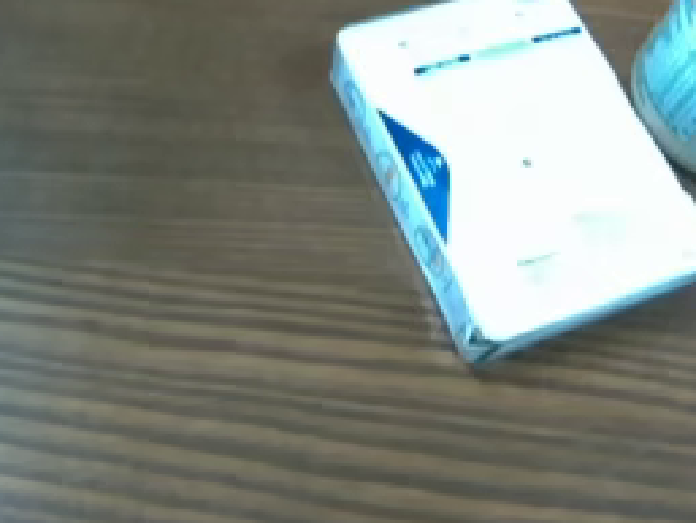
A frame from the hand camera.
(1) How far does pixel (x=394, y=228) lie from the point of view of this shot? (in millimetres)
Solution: 274 mm.
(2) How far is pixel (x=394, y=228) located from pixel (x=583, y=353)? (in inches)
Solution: 2.7 in.
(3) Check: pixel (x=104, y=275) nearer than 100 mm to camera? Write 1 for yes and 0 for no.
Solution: 0
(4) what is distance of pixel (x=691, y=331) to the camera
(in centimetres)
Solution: 27.3 cm.
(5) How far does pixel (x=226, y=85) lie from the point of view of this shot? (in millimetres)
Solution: 287 mm.
